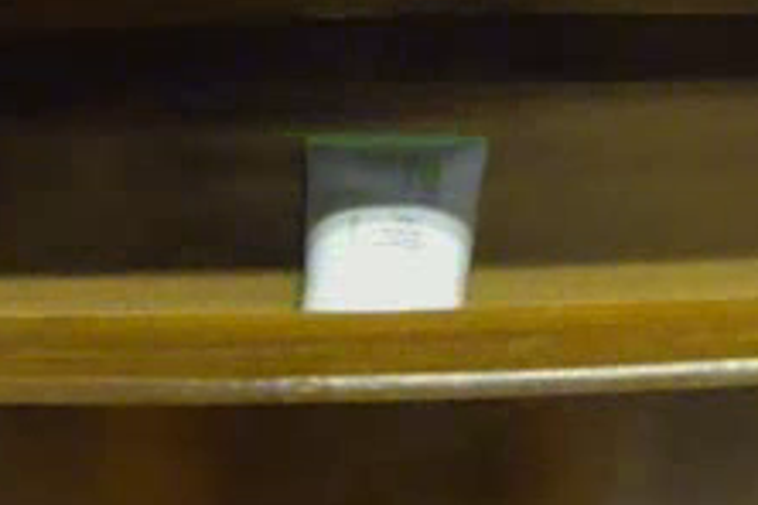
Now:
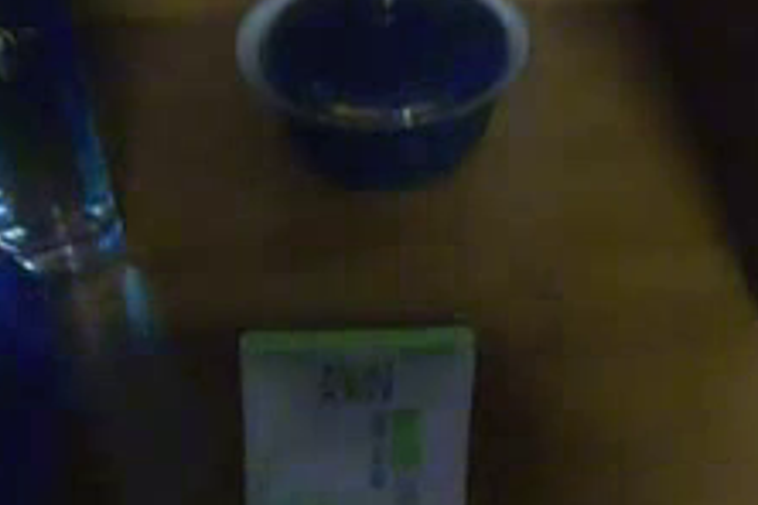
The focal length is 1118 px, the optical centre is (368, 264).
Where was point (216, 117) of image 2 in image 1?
out of view
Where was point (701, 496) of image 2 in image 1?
out of view
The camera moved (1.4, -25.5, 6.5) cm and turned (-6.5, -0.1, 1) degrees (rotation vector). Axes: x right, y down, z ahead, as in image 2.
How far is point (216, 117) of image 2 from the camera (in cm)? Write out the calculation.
Same point in image 1: out of view, so can't triangulate
Estimated depth ≈ 30.7 cm
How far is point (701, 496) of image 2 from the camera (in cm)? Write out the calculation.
Same point in image 1: out of view, so can't triangulate
Estimated depth ≈ 21.1 cm
